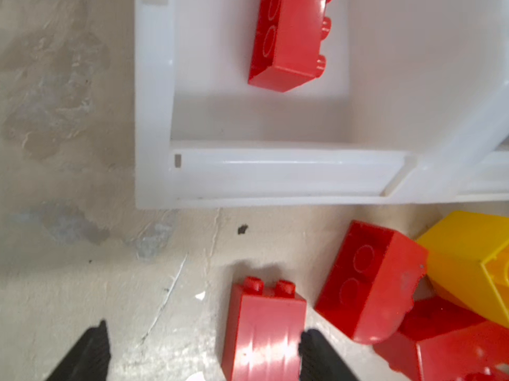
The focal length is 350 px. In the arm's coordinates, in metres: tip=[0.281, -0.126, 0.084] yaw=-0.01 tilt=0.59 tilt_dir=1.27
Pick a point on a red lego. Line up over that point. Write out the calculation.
Red lego: pixel (365, 300)
Where the gripper would land: (174, 282)
Error right in the picture ≈ 0.078 m
Error up in the picture ≈ -0.003 m
Picture right, in the arm's axes = (cos(yaw), sin(yaw)) = (cos(-0.01), sin(-0.01)) = (1.000, -0.010)
Picture up, in the arm's axes = (-sin(yaw), cos(yaw)) = (0.010, 1.000)
Move = error right * picture right + error up * picture up = 0.078 * (1.000, -0.010) + (-0.003) * (0.010, 1.000) = (0.078, -0.004) m
Target = tip + move = (0.281, -0.126) + (0.078, -0.004) = (0.359, -0.130) m
Distance to move = sqrt(0.078^2 + (-0.004)^2) = 0.078 m
Lined up already (within 0.02 m)? 0.078 >= 0.02, so no
